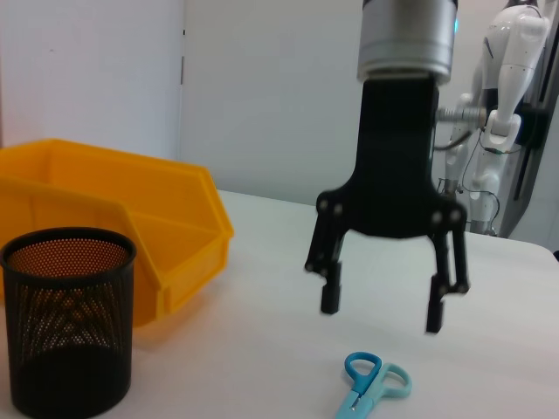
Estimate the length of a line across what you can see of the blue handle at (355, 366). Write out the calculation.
Actual size ≈ 2.8 cm
Edge pixels: (345, 360), (374, 379)
Size in pixels = √((374 - 345)² + (379 - 360)²) = 35 px
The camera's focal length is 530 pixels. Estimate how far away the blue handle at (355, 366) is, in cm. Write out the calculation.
Distance = focal length × actual size / size in pixels = 530 × 2.8 / 35 = 42.4 cm
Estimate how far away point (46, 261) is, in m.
0.374
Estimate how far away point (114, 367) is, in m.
0.352
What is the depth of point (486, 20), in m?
2.034
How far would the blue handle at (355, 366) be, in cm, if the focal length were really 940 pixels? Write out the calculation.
Distance = focal length × actual size / size in pixels = 940 × 2.8 / 35 = 75.2 cm
